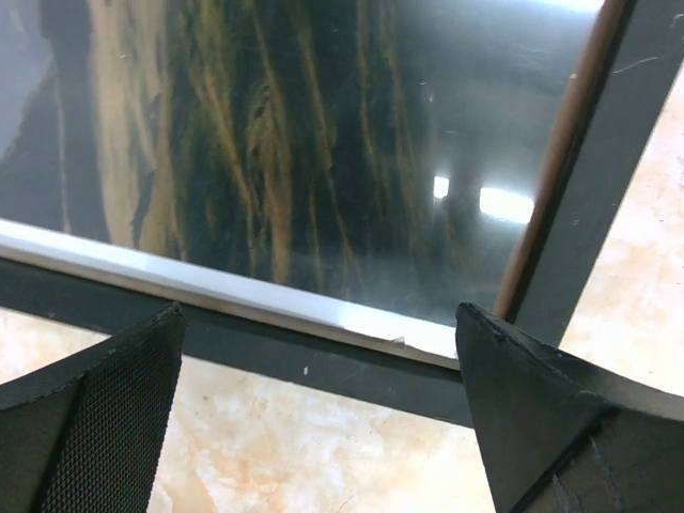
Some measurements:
Quick one: depth of the surface at (344, 333)? Report lengths in cm.
20.7 cm

how far between the surface at (641, 324) and the surface at (193, 117)
Report lengths in cm.
20.5 cm

40 cm — is the surface at (641, 324) closer than that to the camera? Reply YES or NO.
YES

Judging from the image, how far is the surface at (143, 268) from the surface at (416, 182)? Report lengths in cm.
12.6 cm

depth from camera for the surface at (193, 117)
Report lengths in cm.
18.5 cm

The surface at (416, 182) is how far from the camera? Report lengths in cm.
18.6 cm

